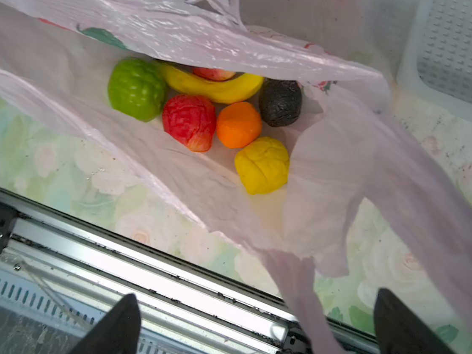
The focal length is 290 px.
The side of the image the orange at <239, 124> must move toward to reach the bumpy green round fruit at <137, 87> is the left.
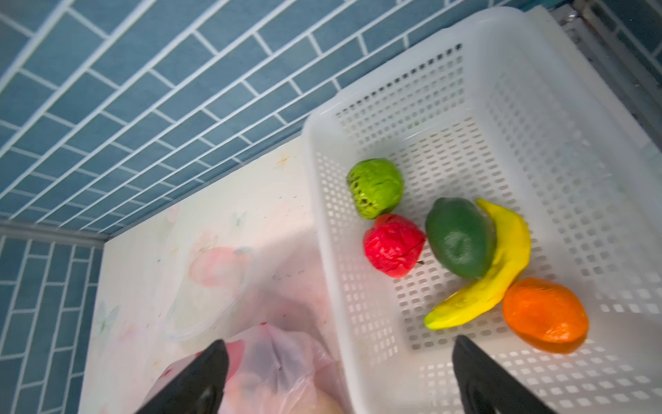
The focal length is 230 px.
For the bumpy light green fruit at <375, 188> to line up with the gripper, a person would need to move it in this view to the left.
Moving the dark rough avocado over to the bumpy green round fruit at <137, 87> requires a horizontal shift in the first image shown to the left.
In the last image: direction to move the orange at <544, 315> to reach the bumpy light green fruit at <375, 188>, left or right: left
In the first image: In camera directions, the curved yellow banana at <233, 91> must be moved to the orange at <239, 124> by 0.7 cm to the right, 3.8 cm down and 1.0 cm back.
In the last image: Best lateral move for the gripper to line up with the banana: right.
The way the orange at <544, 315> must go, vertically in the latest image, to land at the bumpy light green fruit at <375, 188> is up.
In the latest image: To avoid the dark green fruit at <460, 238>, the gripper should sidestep left.
